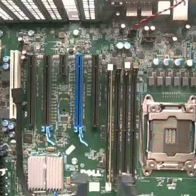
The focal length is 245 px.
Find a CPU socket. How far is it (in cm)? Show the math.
Location: (169, 134)
Edges: (169, 169), (170, 103)
Apparent size = sqrt((170 - 169)^2 + (169 - 103)^2) = 66 px
Real size ≈ 8.3 cm
Distance = focal length * real size / apparent size = 245 * 8.3 / 66 = 30.8 cm
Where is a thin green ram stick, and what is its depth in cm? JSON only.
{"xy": [109, 128], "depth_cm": 29.9}
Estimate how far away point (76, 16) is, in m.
0.29
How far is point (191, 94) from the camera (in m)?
0.31
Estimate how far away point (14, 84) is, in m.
0.31
